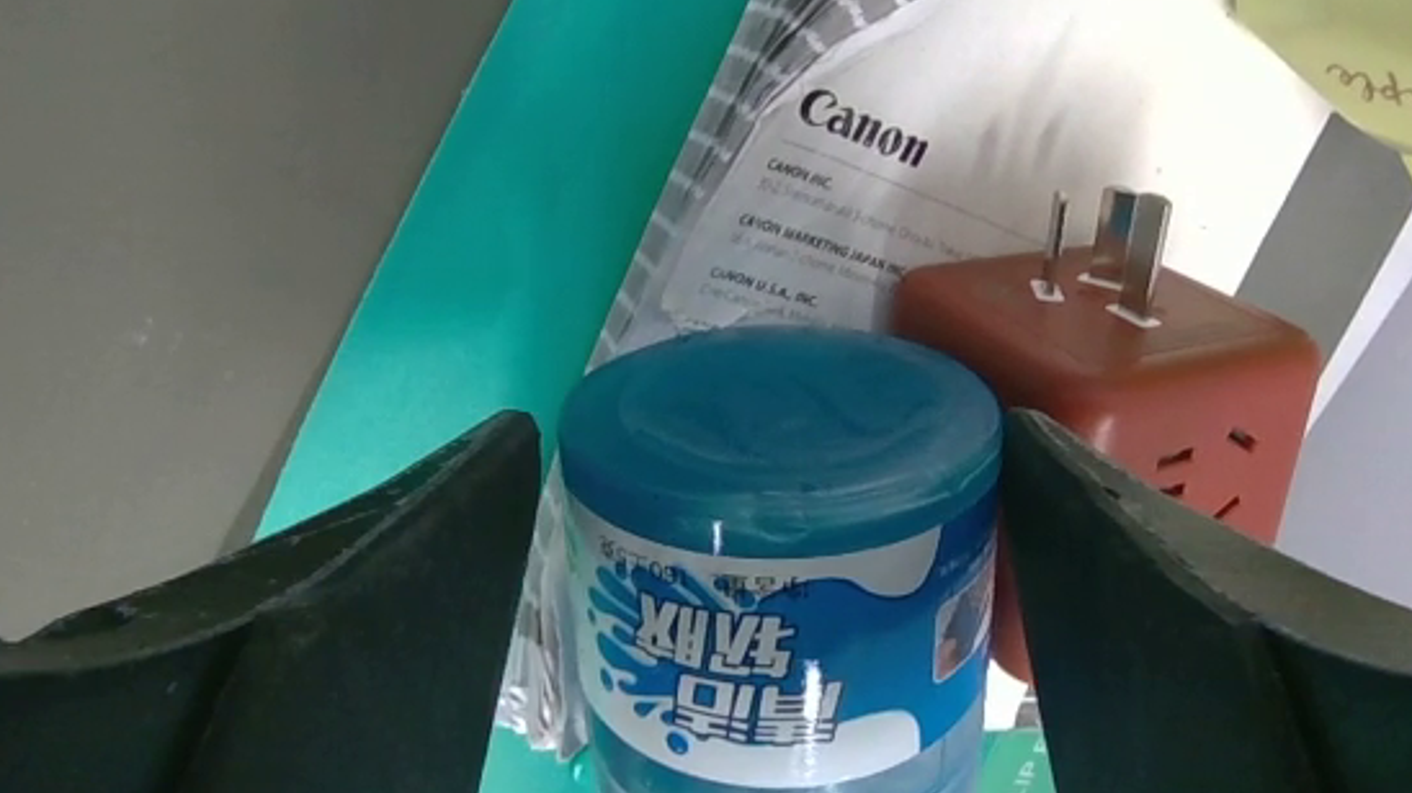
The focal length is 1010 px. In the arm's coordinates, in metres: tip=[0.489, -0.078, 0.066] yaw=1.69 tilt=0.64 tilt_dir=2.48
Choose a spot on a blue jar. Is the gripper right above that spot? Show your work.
Blue jar: pixel (782, 487)
Going straight down, the gripper lands at: (765, 433)
Error right in the picture ≈ -0.010 m
Error up in the picture ≈ 0.009 m (measured in the arm's xy plane; from this camera angle, the point appears below the landing spot)
Picture right, in the arm's axes = (cos(yaw), sin(yaw)) = (cos(1.69), sin(1.69)) = (-0.119, 0.993)
Picture up, in the arm's axes = (-sin(yaw), cos(yaw)) = (-0.993, -0.119)
Move = error right × picture right + error up × picture up = -0.010 × (-0.119, 0.993) + 0.009 × (-0.993, -0.119) = (-0.008, -0.011) m
Target = tip + move = (0.489, -0.078) + (-0.008, -0.011) = (0.481, -0.089) m
Length of the move = √((-0.008)² + (-0.011)²) = 0.014 m
Lined up (within 0.02 m)? 0.014 < 0.02, so yes
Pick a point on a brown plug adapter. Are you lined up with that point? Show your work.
Brown plug adapter: pixel (1178, 379)
Going straight down, the gripper lands at: (765, 433)
Error right in the picture ≈ 0.058 m
Error up in the picture ≈ 0.006 m
Picture right, in the arm's axes = (cos(yaw), sin(yaw)) = (cos(1.69), sin(1.69)) = (-0.119, 0.993)
Picture up, in the arm's axes = (-sin(yaw), cos(yaw)) = (-0.993, -0.119)
Move = error right × picture right + error up × picture up = 0.058 × (-0.119, 0.993) + 0.006 × (-0.993, -0.119) = (-0.013, 0.057) m
Target = tip + move = (0.489, -0.078) + (-0.013, 0.057) = (0.476, -0.021) m
Length of the move = √((-0.013)² + 0.057²) = 0.058 m
Lined up (within 0.02 m)? 0.058 ≥ 0.02, so no
